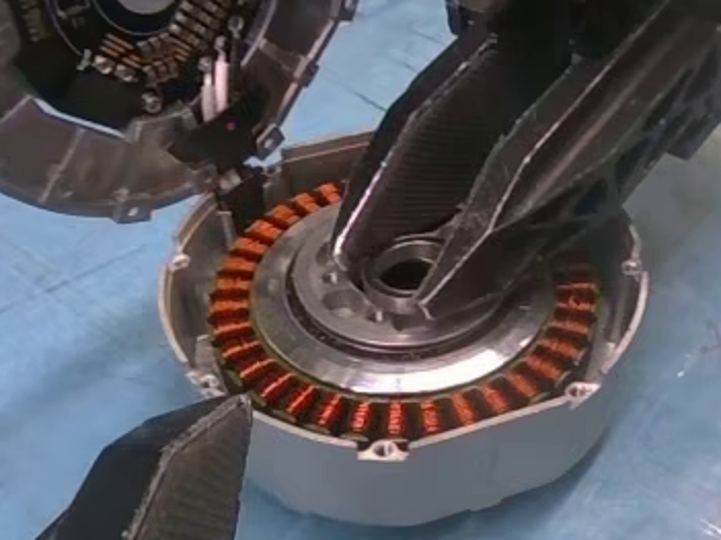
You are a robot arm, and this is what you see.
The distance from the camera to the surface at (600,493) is 16.0 cm.
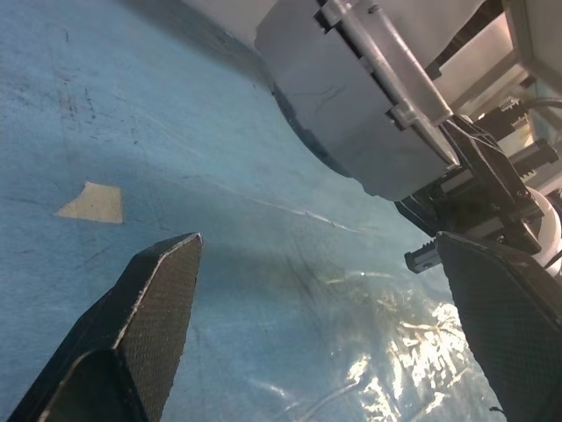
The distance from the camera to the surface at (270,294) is 21.5 cm.
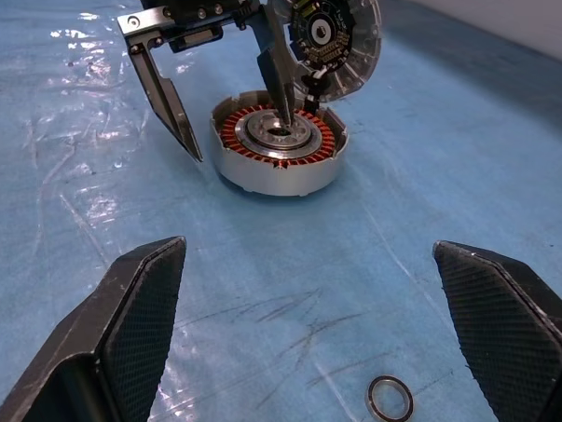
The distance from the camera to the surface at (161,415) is 14.8 cm.
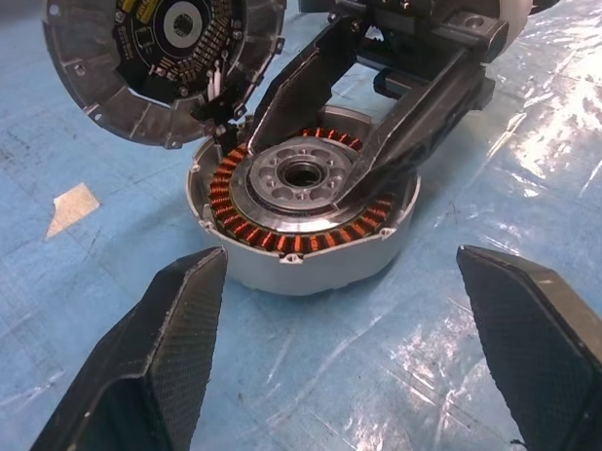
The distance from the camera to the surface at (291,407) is 13.3 cm.
